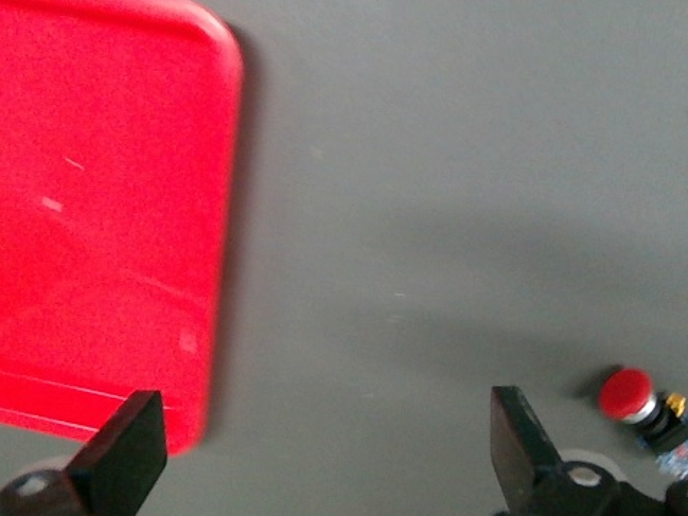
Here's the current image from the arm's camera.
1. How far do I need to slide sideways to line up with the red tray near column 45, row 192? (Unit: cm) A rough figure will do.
left 23
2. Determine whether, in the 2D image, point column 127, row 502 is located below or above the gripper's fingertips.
below
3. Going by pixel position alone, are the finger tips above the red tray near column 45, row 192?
no
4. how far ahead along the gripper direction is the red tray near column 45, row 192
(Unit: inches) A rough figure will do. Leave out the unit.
10
